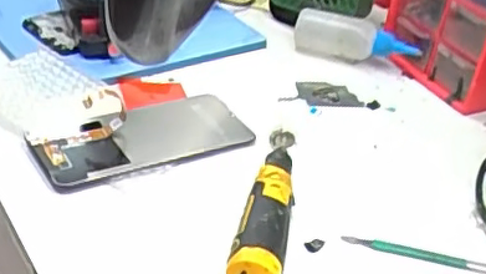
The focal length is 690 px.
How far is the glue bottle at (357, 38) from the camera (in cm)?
65.1
